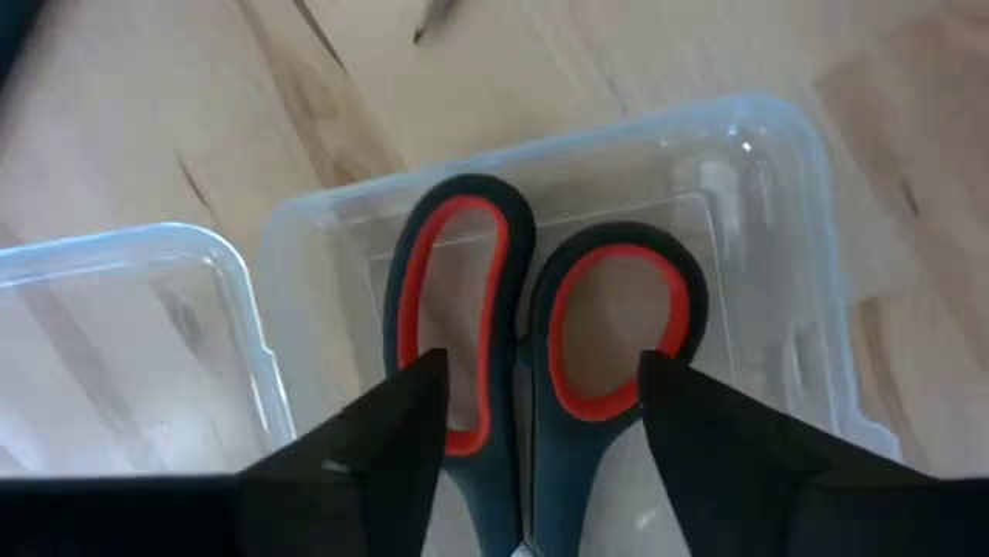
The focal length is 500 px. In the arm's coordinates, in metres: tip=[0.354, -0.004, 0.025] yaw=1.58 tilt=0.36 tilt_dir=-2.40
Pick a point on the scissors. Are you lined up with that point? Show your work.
Scissors: pixel (532, 364)
Going straight down, the gripper lands at: (548, 364)
Gap right in the picture ≈ -0.004 m
Gap up in the picture ≈ -0.001 m
Picture right, in the arm's axes = (cos(yaw), sin(yaw)) = (cos(1.58), sin(1.58)) = (-0.009, 1.000)
Picture up, in the arm's axes = (-sin(yaw), cos(yaw)) = (-1.000, -0.009)
Move = gap right × picture right + gap up × picture up = -0.004 × (-0.009, 1.000) + (-0.001) × (-1.000, -0.009) = (0.001, -0.004) m
Goal = tip + move = (0.354, -0.004) + (0.001, -0.004) = (0.355, -0.008) m
Length of the move = √(0.001² + (-0.004)²) = 0.004 m
Lined up (within 0.02 m)? 0.004 < 0.02, so yes
